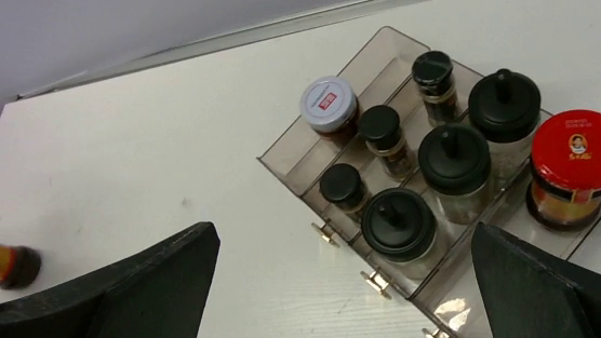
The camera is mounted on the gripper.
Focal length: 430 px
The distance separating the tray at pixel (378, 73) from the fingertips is 0.443 m.
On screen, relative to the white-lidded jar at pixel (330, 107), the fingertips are lower.
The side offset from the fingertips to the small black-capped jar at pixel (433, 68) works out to 0.087 m to the right.
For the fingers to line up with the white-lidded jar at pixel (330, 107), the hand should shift 0.014 m to the left.
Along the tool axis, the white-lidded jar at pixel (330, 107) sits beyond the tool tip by 0.260 m.
